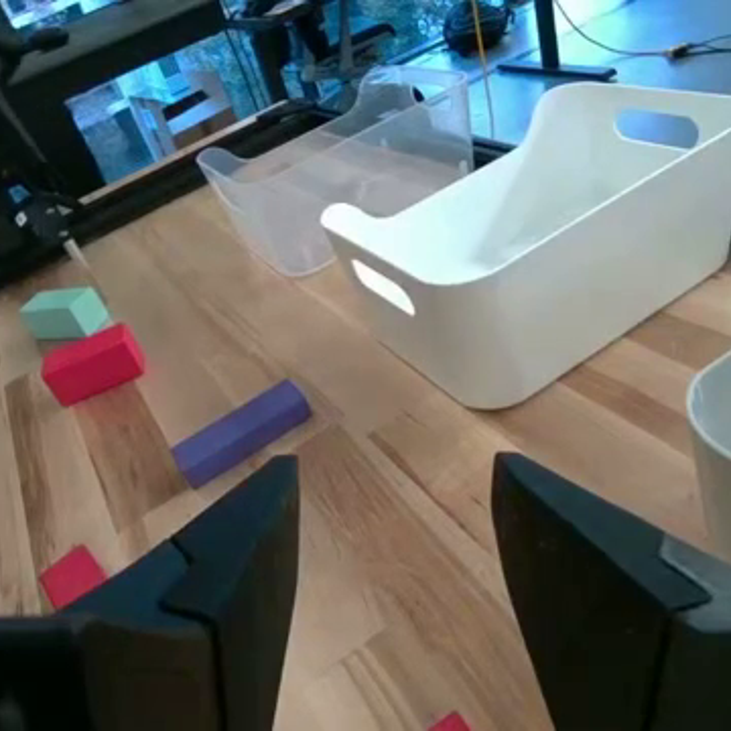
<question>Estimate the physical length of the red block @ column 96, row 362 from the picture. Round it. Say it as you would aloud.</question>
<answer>six centimetres</answer>
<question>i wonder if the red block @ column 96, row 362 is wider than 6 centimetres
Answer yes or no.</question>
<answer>no</answer>
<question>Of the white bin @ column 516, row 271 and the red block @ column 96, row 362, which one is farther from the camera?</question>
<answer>the red block</answer>
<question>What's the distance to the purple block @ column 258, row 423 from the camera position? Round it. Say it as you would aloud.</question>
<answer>thirty-five centimetres</answer>
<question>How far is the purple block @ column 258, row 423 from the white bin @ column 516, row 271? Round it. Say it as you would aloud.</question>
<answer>sixteen centimetres</answer>
